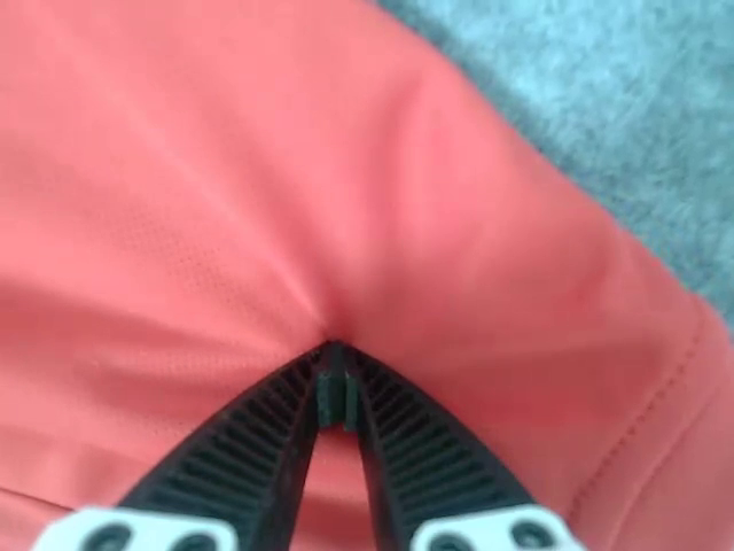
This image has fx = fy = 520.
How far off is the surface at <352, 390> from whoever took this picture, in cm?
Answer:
11.1 cm
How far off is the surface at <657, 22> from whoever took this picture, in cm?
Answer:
9.0 cm
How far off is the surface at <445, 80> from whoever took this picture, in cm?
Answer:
9.2 cm
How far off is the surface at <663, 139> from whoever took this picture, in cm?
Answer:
9.8 cm
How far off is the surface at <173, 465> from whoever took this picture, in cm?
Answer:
8.5 cm
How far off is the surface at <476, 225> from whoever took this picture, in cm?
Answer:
10.3 cm
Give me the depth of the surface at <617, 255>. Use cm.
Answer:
10.4 cm
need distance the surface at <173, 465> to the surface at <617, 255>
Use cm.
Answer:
9.1 cm
